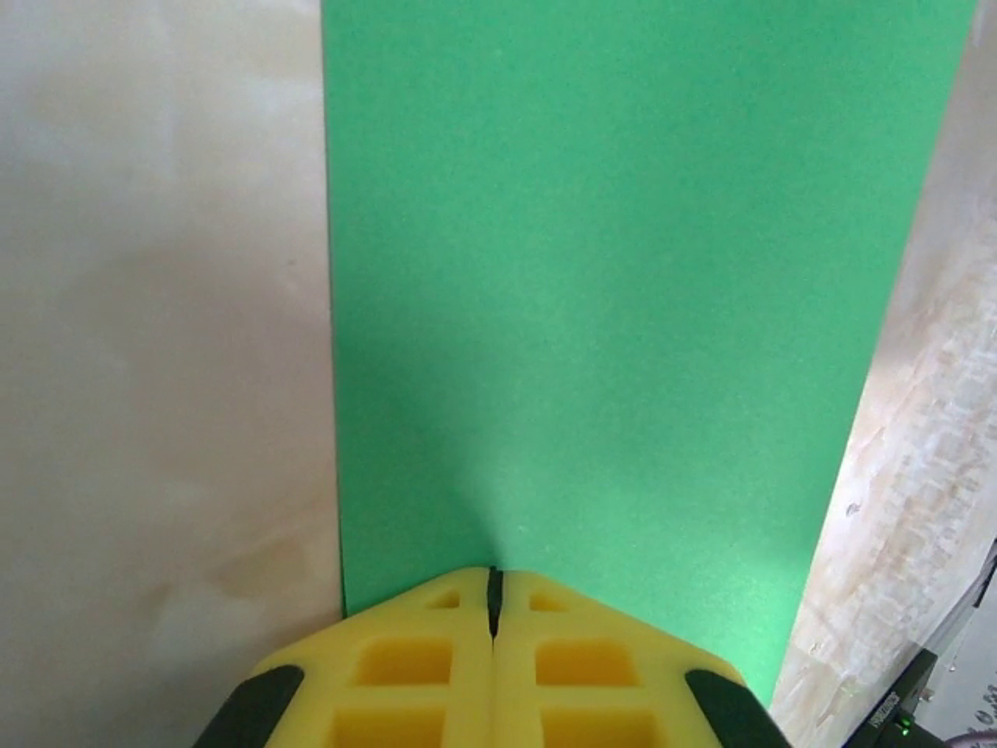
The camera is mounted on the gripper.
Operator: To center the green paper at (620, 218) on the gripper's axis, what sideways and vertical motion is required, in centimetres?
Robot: Right by 1.7 centimetres / up by 5.5 centimetres
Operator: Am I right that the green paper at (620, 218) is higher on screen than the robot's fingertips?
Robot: Yes
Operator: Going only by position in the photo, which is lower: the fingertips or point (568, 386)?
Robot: The fingertips
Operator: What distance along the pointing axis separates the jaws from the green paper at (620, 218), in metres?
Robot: Approximately 0.014 metres
